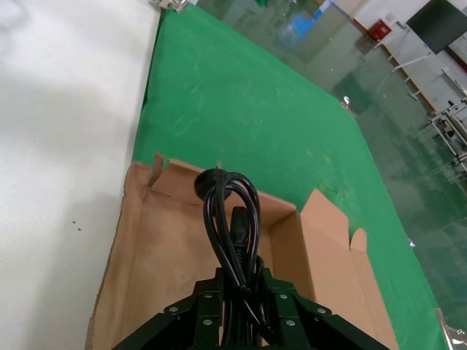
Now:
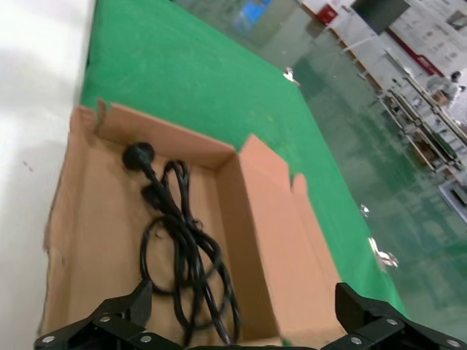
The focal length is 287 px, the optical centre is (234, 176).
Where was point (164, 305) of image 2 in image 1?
out of view
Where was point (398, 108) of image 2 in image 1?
[453, 132]
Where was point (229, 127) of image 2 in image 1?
[285, 171]
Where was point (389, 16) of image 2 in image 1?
[450, 34]
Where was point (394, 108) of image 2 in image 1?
[448, 132]
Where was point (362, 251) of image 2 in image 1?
[426, 324]
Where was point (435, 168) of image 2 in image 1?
out of view
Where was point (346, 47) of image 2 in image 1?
[399, 64]
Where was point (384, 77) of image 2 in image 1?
[439, 98]
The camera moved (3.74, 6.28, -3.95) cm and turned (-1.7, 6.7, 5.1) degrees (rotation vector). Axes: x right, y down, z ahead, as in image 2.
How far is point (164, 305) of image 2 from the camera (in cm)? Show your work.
In image 1: out of view, so can't triangulate
Depth ≈ 27.8 cm
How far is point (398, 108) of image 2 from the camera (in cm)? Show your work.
In image 1: (453, 132)
Lens distortion: small
Corrected for the turn = (453, 132) rotated by (1.7, -6.7, -5.1) degrees = (400, 110)
Shift in x = 400 - 398 = 2 px, too small to triangulate
Depth ≈ 571.7 cm
